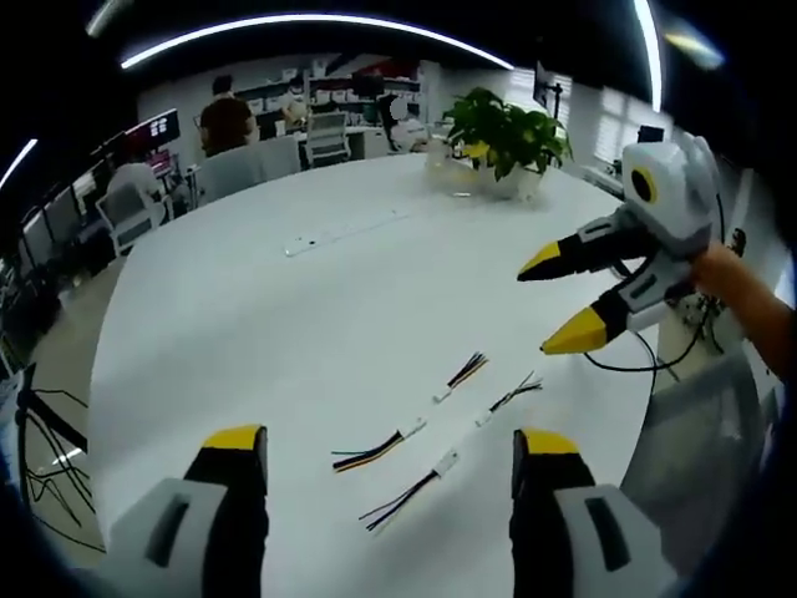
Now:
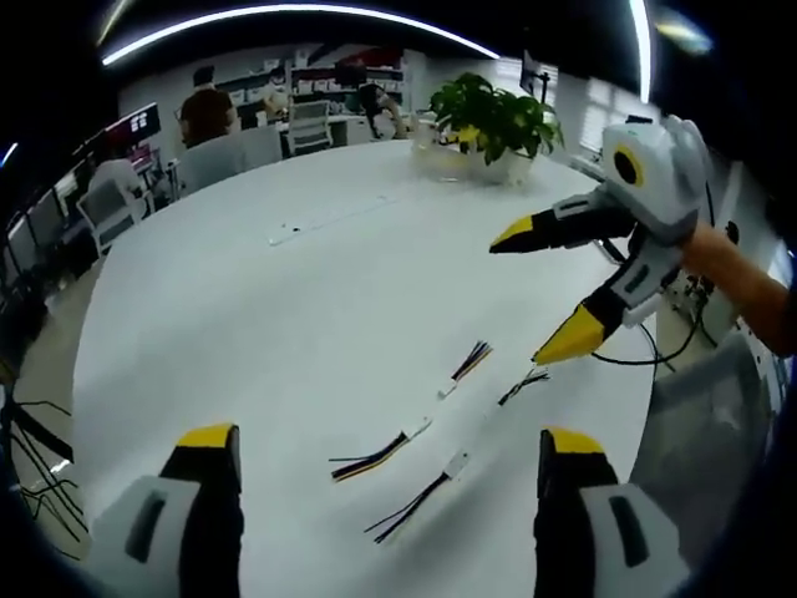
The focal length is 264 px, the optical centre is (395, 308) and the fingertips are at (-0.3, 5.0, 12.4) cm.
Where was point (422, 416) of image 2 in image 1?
[417, 417]
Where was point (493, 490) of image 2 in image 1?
[482, 488]
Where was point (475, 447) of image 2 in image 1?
[465, 449]
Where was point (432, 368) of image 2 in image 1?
[430, 373]
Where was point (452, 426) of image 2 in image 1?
[445, 428]
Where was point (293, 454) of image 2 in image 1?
[299, 445]
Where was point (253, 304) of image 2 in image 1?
[269, 311]
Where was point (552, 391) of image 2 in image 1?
[544, 400]
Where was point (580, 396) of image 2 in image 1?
[574, 405]
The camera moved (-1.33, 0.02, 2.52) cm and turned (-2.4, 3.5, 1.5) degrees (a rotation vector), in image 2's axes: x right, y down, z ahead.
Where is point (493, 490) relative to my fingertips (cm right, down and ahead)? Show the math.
In image 1: (482, 488)
Lens distortion: too large to triangulate
Depth ~ 16.3 cm
Right of the camera ~ 7.9 cm
Down from the camera ~ 14.6 cm
From the fingertips = (right, down, depth) - fingertips = (7.9, 14.6, 16.3) - (-0.3, 5.0, 12.4) = (8.2, 9.6, 3.9) cm
Would closing now pinch that exact spot? no
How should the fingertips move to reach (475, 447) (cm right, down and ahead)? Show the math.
In image 1: (465, 449)
Lens distortion: large, but it has little effect on this depth
With the camera's turn undone = (465, 449) rotated by (2.4, -3.5, -1.5) degrees = (450, 432)
Shift in x = 450 - 475 = -25 px
Pixels from centre = 450 - 395 = 55 px
Depth = (focal length * move right - pixels from centre * move ahead) / shift = (264 * (-1.33) - 55 * 2.52) / (-25) = (-351.12 - 138.6) / (-25) = -489.72 / (-25) = 19.6 cm
Right of the camera ~ 6.8 cm
Down from the camera ~ 12.0 cm
From the fingertips = (right, down, depth) - fingertips = (6.8, 12.0, 19.6) - (-0.3, 5.0, 12.4) = (7.1, 7.0, 7.2) cm
Would closing now pinch that exact spot? no
